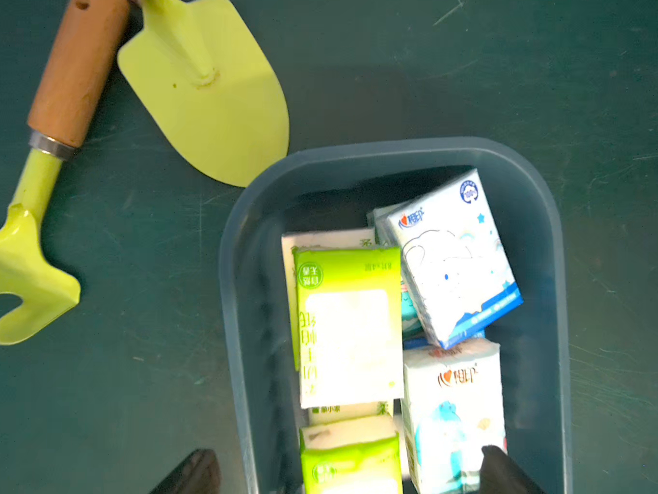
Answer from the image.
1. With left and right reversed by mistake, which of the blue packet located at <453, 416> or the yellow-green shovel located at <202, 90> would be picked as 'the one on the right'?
the yellow-green shovel
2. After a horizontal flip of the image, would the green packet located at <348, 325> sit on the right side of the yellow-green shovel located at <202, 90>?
no
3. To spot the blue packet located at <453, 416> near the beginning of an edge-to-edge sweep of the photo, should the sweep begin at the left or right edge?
right
